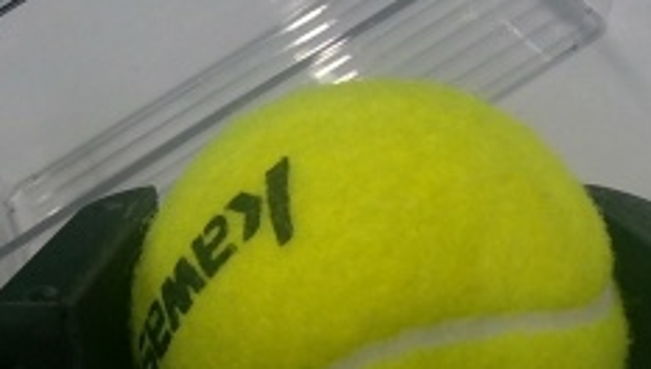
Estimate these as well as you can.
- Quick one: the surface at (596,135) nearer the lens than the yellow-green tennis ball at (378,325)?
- No
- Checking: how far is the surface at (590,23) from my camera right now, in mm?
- 250 millimetres
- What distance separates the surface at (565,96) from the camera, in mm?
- 237 millimetres
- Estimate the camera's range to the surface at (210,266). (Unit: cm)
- 6.8 centimetres
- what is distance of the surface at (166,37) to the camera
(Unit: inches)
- 11.8 inches
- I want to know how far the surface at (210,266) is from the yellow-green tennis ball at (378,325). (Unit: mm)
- 21 millimetres
